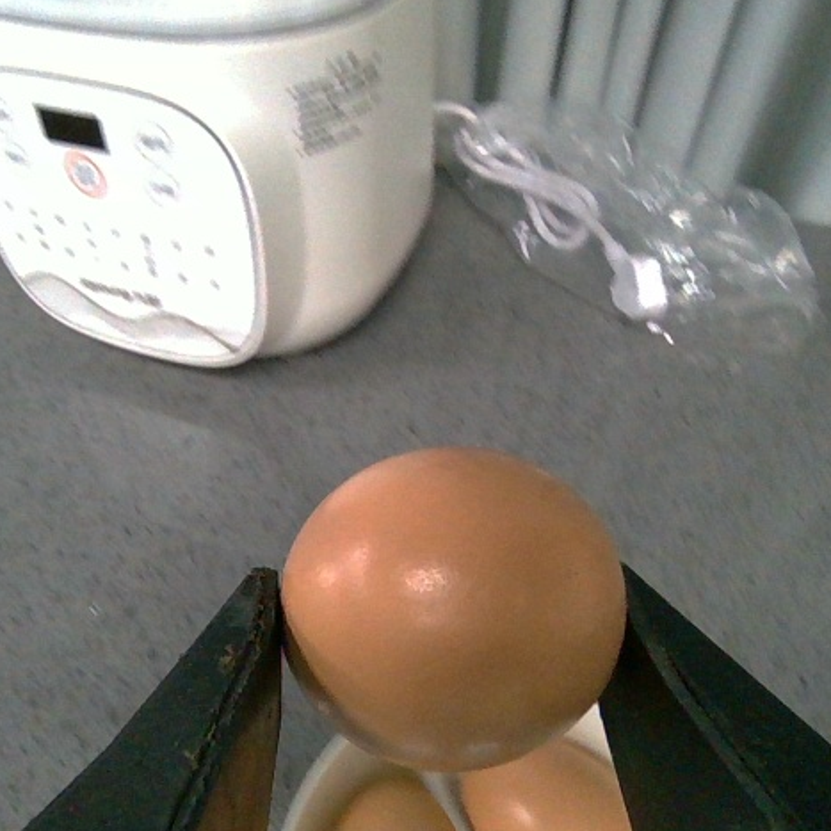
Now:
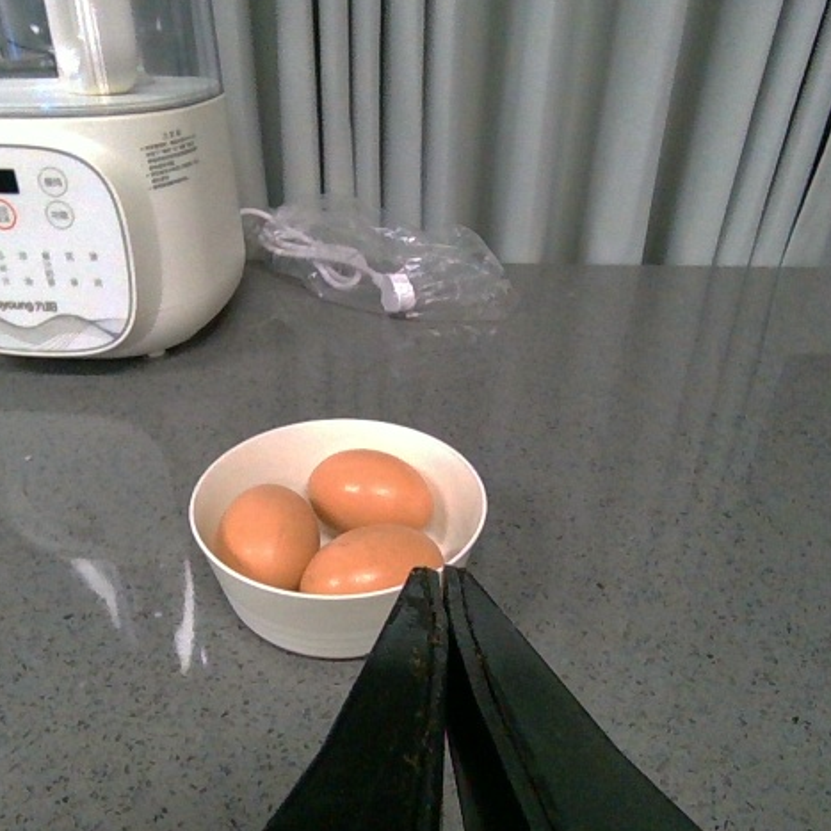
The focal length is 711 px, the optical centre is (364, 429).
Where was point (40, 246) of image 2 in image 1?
[137, 226]
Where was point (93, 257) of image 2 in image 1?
[208, 252]
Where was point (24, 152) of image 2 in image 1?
[114, 95]
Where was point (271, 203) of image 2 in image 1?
[479, 93]
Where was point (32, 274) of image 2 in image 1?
[129, 259]
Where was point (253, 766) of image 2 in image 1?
out of view
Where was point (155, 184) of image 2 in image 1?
[307, 143]
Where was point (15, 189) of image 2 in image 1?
[103, 146]
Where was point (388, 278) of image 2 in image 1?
[631, 264]
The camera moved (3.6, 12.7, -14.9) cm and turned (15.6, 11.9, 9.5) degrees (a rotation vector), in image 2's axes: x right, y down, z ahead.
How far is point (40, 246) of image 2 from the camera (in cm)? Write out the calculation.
In image 1: (137, 226)
Lens distortion: small
Corrected for the turn = (137, 226) rotated by (-15.6, -11.9, -9.5) degrees = (-46, 470)
Shift in y = 470 - 246 = 224 px
Pixels from centre = 470 - 429 = 41 px
Depth = (focal length · move down - pixels from centre · move ahead) / shift = (711 · 12.7 - 41 · (-14.9)) / 224 = (9029.7 - (-610.9)) / 224 = 9640.6 / 224 = 43.0 cm
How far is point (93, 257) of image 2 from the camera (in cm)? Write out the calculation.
In image 1: (208, 252)
Lens distortion: small
Corrected for the turn = (208, 252) rotated by (-15.6, -11.9, -9.5) degrees = (37, 485)
Shift in y = 485 - 257 = 228 px
Pixels from centre = 485 - 429 = 56 px
Depth = (focal length · move down - pixels from centre · move ahead) / shift = (711 · 12.7 - 56 · (-14.9)) / 228 = (9029.7 - (-834.4)) / 228 = 9864.1 / 228 = 43.3 cm
